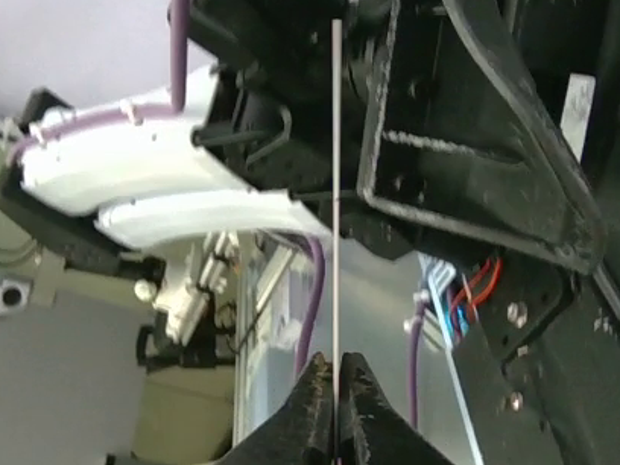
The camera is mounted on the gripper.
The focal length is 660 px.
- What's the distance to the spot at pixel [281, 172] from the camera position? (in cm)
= 37.1
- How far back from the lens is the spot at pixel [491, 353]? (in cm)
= 42.7
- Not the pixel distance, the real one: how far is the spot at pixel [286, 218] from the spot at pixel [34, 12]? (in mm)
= 401
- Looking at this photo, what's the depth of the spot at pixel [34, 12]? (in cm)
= 67.0
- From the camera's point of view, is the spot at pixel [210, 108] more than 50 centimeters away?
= No
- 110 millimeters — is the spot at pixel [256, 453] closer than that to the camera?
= Yes
